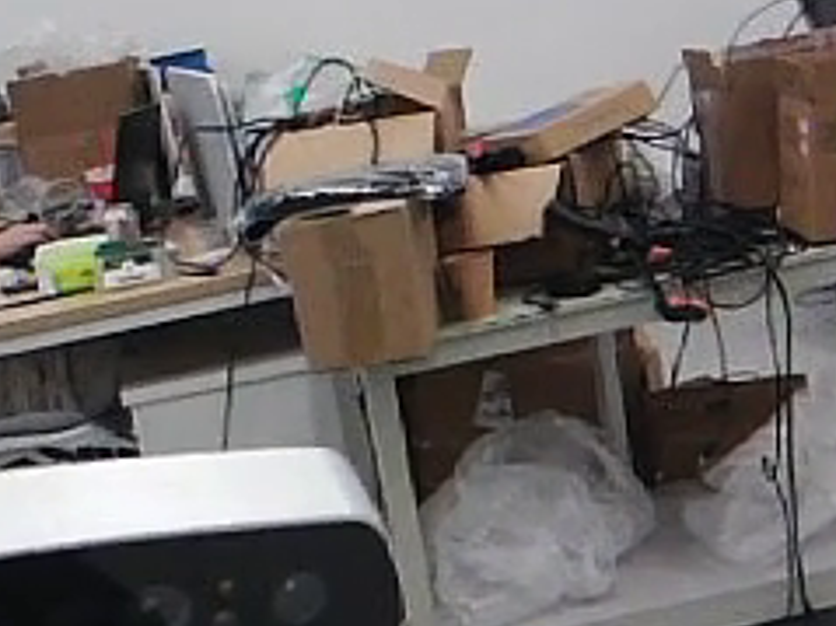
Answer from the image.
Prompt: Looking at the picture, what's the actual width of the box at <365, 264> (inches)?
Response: Somewhere near 7 inches.

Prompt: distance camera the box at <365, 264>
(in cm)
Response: The depth is 218 centimetres.

